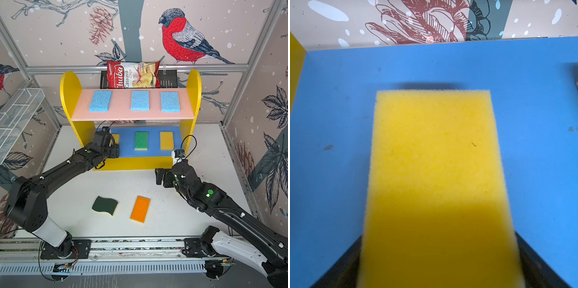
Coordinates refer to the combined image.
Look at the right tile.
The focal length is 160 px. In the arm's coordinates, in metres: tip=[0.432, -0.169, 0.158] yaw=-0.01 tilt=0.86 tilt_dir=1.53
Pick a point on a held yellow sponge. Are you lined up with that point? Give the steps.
Held yellow sponge: pixel (434, 162)
Where the gripper would land if lowered vertically: (437, 234)
Gap right in the picture ~ -0.002 m
Gap up in the picture ~ 0.033 m
Picture right, in the arm's axes = (cos(yaw), sin(yaw)) = (cos(-0.01), sin(-0.01)) = (1.000, -0.010)
Picture up, in the arm's axes = (-sin(yaw), cos(yaw)) = (0.010, 1.000)
Move = gap right * picture right + gap up * picture up = -0.002 * (1.000, -0.010) + 0.033 * (0.010, 1.000) = (-0.002, 0.033) m
Goal = tip + move = (0.432, -0.169) + (-0.002, 0.033) = (0.430, -0.136) m
Length of the move = sqrt((-0.002)**2 + 0.033**2) = 0.033 m
Lined up (within 0.02 m)? 0.033 >= 0.02, so no
